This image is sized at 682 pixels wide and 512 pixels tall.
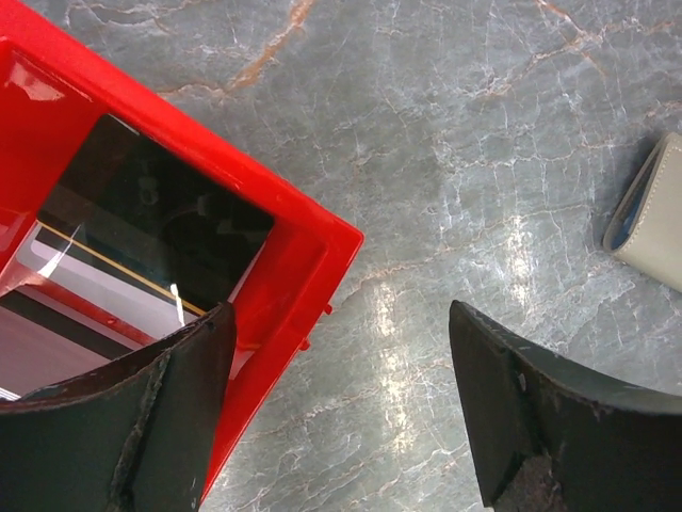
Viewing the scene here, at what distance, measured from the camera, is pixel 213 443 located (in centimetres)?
12.2

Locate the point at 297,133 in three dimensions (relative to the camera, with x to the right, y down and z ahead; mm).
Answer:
(-24, -60, 203)

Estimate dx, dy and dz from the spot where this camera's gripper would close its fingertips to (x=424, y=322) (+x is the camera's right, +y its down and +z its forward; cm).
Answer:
(4.5, 1.6, 8.2)

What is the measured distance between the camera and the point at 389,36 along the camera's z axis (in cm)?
20.8

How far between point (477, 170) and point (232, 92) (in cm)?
13.3

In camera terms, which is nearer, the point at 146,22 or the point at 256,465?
the point at 146,22

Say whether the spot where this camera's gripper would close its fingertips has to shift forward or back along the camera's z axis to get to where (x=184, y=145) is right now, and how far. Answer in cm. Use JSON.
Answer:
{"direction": "back", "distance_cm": 3.0}

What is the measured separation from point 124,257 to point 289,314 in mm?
101

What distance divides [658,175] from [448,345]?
0.15 meters

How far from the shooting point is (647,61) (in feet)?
0.81

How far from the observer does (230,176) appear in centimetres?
12.3

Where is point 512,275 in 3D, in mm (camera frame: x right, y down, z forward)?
(95, 11, 241)

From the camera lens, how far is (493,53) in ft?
0.73

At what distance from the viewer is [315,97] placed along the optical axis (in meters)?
0.20

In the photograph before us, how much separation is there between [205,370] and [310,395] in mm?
116

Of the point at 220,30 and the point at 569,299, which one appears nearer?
the point at 220,30

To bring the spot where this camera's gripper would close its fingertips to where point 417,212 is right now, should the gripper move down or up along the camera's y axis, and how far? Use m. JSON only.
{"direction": "up", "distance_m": 0.043}

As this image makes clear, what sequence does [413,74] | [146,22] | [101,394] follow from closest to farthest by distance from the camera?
[101,394], [146,22], [413,74]

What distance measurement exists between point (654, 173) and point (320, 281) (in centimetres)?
21.7

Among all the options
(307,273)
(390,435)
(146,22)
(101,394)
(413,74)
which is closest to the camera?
(101,394)

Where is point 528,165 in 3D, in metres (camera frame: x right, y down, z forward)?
(0.102, -0.052, 0.235)

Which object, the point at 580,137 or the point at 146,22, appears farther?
the point at 580,137

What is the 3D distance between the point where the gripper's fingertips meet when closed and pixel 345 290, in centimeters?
6.9

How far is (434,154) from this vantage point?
22.1cm

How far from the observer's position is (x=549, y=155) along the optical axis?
9.37 inches

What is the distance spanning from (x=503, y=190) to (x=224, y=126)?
5.98 inches

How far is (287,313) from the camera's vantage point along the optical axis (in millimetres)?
131
